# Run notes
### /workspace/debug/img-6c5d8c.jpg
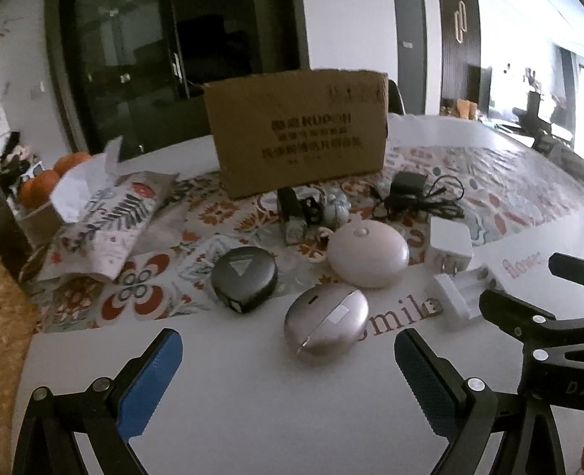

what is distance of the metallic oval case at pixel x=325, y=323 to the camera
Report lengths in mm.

146 mm from the camera.

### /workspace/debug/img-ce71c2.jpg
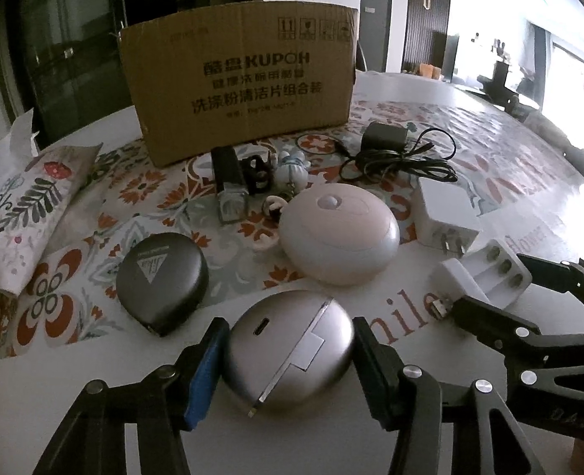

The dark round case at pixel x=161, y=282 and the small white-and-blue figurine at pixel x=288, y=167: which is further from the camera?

Probably the small white-and-blue figurine.

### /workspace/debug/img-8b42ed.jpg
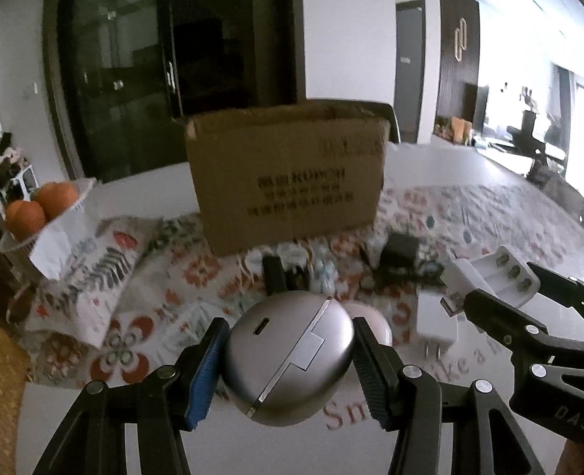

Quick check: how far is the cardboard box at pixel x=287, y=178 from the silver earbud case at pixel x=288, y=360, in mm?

Roughly 212 mm.

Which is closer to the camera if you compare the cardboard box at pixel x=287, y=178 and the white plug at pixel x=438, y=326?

The white plug is the nearer one.

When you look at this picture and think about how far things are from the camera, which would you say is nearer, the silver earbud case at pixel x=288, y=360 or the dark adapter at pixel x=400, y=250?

The silver earbud case is nearer the lens.

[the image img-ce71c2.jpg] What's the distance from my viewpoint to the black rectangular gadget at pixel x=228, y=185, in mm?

160 mm, roughly.

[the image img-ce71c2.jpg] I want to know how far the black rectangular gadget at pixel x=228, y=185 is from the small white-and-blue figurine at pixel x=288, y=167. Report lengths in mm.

Looks like 46 mm.

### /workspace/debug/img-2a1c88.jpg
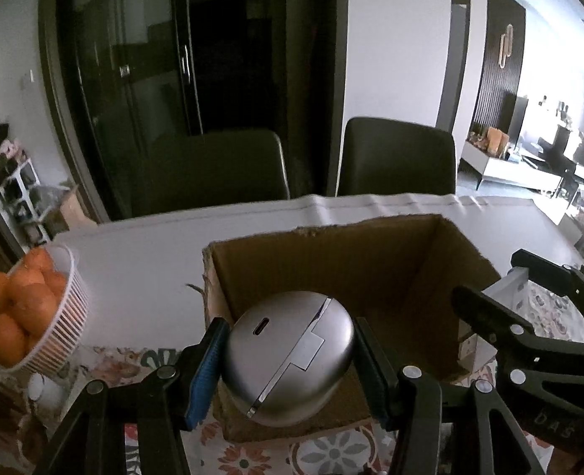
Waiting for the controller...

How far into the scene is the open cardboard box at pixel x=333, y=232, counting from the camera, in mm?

About 205 mm.

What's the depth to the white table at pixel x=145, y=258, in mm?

Approximately 391 mm.

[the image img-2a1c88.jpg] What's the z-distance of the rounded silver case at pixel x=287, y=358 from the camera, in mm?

About 82 mm.

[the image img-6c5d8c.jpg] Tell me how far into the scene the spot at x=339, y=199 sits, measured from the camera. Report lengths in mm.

263 mm from the camera.

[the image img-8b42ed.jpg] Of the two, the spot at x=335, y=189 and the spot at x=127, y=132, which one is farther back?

The farther one is the spot at x=127, y=132.

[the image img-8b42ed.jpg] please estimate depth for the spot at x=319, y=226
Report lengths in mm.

It's 321 mm away.

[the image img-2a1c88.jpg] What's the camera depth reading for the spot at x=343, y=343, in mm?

Somewhere near 91 mm.

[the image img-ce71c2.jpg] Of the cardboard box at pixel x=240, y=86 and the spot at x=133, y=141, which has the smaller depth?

The cardboard box at pixel x=240, y=86 sits closer.

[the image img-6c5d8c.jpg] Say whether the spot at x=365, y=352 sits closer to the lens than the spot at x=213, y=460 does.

No

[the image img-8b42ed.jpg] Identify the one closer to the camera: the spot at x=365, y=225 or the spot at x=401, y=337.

I'd say the spot at x=401, y=337.

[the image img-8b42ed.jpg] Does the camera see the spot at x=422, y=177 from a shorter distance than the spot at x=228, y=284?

No

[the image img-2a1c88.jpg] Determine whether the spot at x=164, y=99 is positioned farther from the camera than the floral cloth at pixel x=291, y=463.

Yes

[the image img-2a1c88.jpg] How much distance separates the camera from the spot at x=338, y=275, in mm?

Somewhere near 237 mm.

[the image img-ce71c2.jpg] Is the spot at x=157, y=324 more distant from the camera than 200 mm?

No

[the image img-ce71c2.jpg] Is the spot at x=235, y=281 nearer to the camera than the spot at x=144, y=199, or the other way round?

the spot at x=235, y=281

